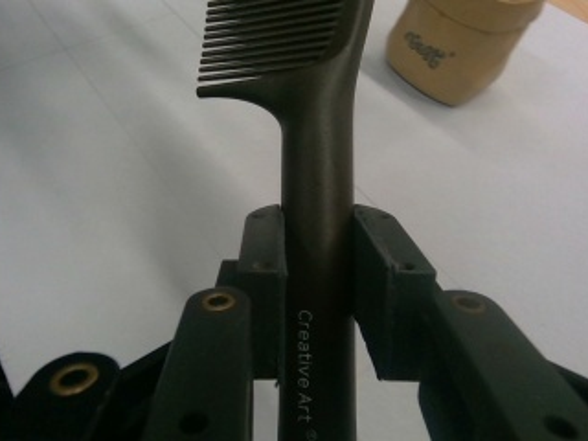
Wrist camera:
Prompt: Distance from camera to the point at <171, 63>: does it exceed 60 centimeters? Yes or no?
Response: no

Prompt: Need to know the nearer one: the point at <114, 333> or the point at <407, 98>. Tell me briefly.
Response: The nearer one is the point at <114, 333>.

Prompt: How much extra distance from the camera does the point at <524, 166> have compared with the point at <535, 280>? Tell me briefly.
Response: 4.5 centimeters more distance.

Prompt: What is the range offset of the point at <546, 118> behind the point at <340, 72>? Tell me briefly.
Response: The point at <546, 118> sits 20.3 centimeters further back.

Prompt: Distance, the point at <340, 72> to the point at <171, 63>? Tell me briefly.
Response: It comes to 24.3 centimeters.

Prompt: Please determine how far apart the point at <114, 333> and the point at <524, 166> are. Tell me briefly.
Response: roughly 26.4 centimeters

